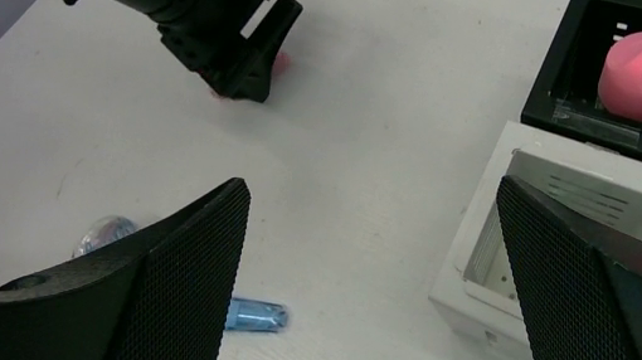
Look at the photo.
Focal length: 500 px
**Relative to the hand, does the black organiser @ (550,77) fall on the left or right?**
Pretty sure it's right.

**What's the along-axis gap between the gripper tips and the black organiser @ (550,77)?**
Roughly 0.116 metres ahead of the tips.

